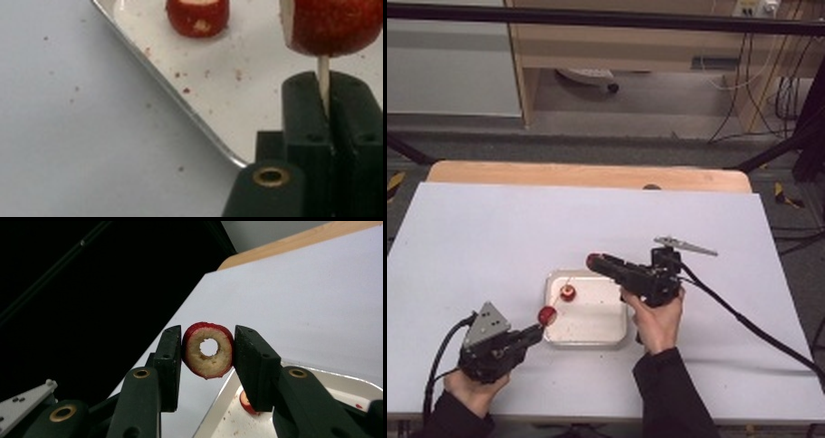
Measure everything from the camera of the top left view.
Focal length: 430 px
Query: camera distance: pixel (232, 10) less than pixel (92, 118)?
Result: No
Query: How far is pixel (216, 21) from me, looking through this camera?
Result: Relative to the camera, pixel (216, 21) sits at a depth of 19.6 centimeters.
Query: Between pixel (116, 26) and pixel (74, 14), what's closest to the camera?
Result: Between pixel (116, 26) and pixel (74, 14), the one that comes first in depth is pixel (116, 26).
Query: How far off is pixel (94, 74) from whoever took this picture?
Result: In camera coordinates, pixel (94, 74) has a depth of 19.5 centimeters.
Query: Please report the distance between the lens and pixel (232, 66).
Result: From the look of it, pixel (232, 66) is 19.4 centimeters from the camera.
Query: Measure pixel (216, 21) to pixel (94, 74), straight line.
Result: Going straight from pixel (216, 21) to pixel (94, 74) covers 5.8 centimeters.
